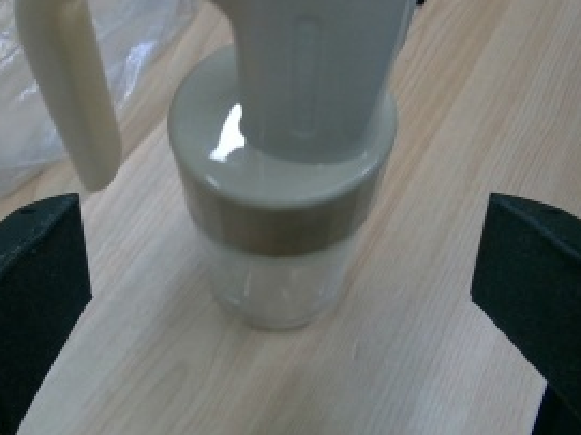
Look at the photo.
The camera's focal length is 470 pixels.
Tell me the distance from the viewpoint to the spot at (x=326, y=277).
16.5cm

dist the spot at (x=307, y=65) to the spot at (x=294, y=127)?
1.7cm

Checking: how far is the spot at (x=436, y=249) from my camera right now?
22.3cm

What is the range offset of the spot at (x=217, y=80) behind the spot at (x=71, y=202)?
3.9cm

